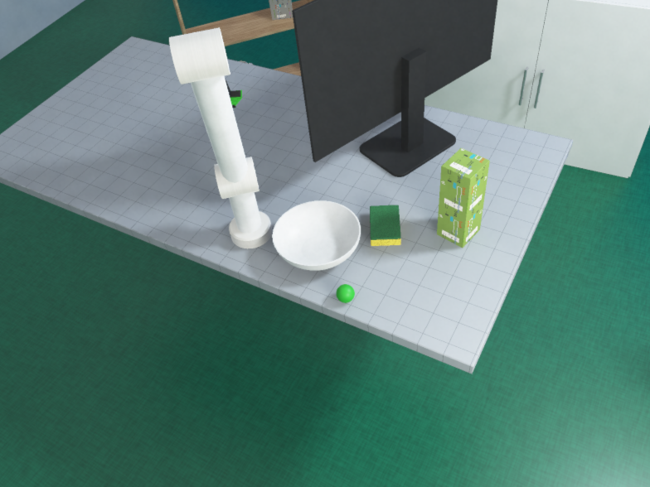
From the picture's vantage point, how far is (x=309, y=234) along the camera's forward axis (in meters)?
1.423

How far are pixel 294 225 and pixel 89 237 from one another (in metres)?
1.458

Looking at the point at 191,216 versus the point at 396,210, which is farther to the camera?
the point at 191,216

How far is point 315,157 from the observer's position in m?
1.402

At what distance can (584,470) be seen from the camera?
5.667 feet

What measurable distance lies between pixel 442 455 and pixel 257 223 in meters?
0.933

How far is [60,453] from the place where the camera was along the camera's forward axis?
6.264 ft

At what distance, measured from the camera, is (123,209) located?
155.0 centimetres

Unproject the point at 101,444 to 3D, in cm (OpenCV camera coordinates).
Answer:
(-71.1, 63.9, 191.7)

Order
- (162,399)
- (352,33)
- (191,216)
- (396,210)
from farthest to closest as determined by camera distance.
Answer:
(162,399), (191,216), (396,210), (352,33)

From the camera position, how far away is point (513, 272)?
1.300 meters

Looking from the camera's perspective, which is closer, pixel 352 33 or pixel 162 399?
pixel 352 33

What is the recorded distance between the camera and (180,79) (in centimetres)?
97.8

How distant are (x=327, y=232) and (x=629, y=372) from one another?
116.2 cm

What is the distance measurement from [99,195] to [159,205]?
0.182m

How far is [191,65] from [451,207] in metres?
0.625

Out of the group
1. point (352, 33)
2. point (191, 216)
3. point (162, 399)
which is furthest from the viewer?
point (162, 399)

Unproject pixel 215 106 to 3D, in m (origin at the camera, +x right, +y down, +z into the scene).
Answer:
(-0.192, -0.242, 1.064)

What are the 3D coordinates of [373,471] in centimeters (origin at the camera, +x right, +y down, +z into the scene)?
(14.3, 67.4, 178.0)

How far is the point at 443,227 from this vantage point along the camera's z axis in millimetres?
1358

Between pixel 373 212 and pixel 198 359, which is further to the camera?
pixel 198 359

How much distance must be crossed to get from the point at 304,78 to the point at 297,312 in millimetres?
1117

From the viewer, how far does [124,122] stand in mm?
1807
